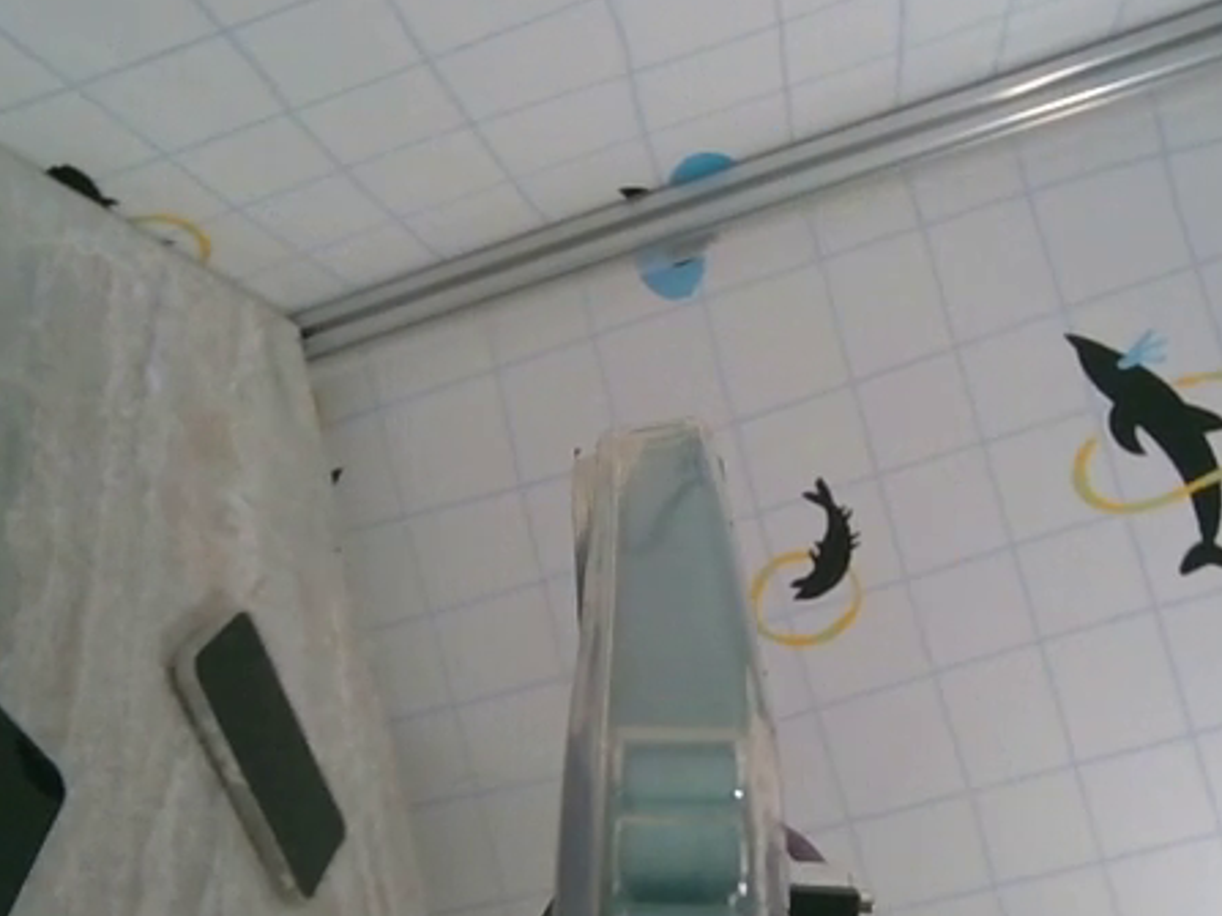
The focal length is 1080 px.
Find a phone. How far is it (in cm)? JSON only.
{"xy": [225, 676], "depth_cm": 53.2}
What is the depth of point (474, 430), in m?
0.803
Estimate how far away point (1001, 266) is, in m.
0.742
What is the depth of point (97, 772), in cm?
44.2
